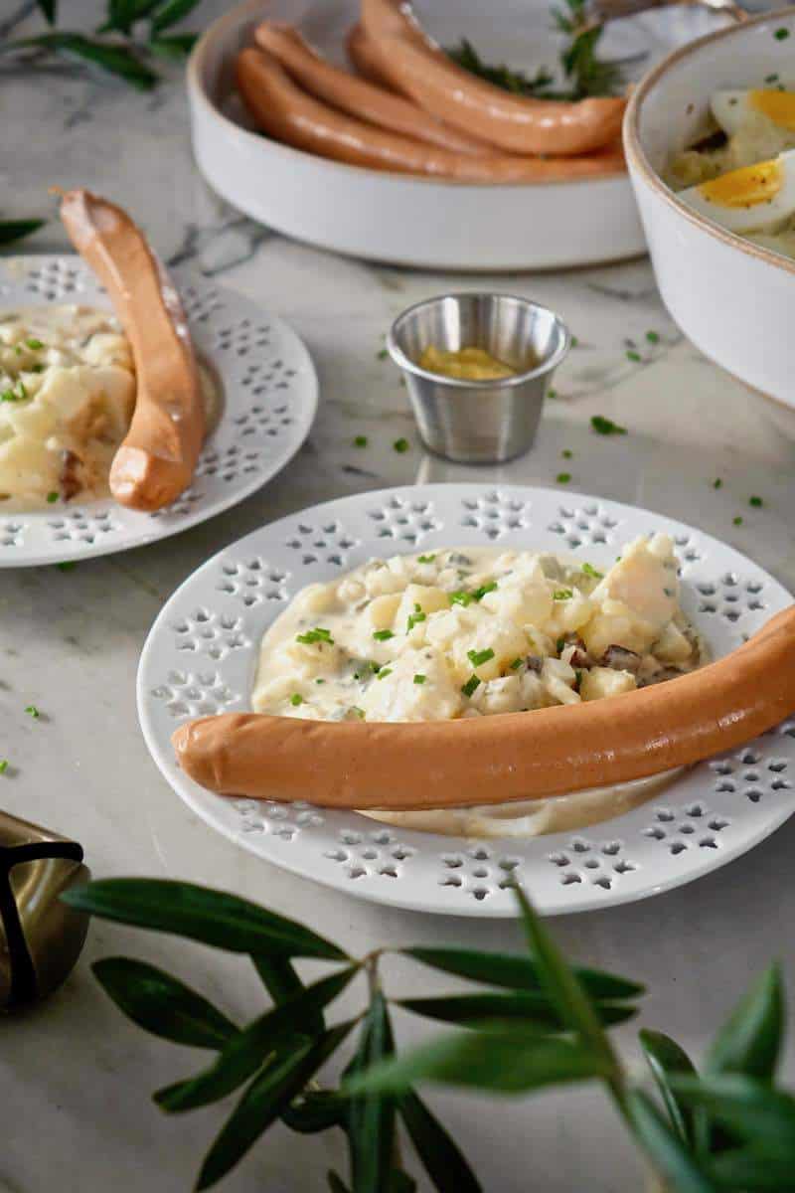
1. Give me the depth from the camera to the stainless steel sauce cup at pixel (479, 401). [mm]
726 mm.
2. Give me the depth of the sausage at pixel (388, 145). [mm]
865 mm.
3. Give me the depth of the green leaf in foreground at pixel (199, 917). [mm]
496 mm.
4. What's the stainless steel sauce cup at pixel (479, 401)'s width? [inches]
2.2 in.
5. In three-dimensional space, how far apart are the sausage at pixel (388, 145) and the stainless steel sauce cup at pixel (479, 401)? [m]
0.181 m.
